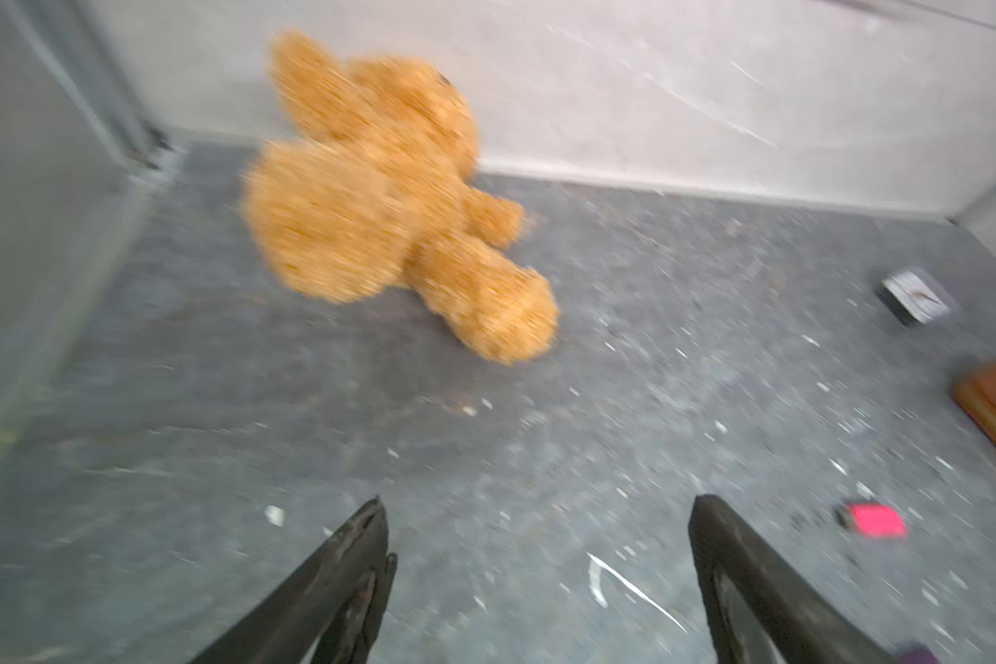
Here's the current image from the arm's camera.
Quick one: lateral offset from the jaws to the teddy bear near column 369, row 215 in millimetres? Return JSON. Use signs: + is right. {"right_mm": -87}
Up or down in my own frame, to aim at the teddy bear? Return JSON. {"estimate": "up"}
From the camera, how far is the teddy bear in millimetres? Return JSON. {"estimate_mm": 192}
